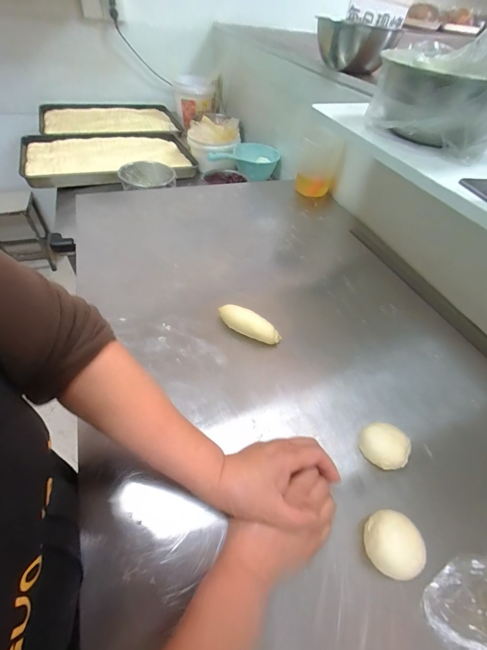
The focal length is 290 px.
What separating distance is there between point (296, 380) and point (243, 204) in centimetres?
53.2

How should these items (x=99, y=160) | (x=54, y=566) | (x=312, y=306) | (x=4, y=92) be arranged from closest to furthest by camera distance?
(x=54, y=566) < (x=312, y=306) < (x=99, y=160) < (x=4, y=92)

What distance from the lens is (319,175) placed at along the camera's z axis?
0.843 metres

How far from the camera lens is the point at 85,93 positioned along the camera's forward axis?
4.819ft

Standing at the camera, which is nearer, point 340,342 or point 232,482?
point 232,482

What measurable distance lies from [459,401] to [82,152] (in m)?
1.338

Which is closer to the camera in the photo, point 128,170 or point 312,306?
point 312,306

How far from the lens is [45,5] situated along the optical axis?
1.218 meters

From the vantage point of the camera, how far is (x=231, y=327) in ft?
1.628

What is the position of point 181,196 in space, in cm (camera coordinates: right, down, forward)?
(-17.3, -35.6, 80.7)

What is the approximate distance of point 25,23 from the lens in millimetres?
1230

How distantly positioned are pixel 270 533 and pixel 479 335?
0.519 m

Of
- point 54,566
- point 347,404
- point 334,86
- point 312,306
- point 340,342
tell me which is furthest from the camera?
point 334,86

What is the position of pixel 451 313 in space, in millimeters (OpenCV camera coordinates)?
(417, -24, 587)

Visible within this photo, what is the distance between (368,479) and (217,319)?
331 millimetres

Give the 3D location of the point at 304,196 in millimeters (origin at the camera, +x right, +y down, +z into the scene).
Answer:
(178, -372, 849)

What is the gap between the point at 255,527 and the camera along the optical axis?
0.282 metres

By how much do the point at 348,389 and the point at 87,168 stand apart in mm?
1095

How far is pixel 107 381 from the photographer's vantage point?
0.270m

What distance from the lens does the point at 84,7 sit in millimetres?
1222

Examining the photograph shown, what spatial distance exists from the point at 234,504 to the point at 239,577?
0.056 m

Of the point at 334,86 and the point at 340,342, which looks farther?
the point at 334,86

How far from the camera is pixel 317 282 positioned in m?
0.614
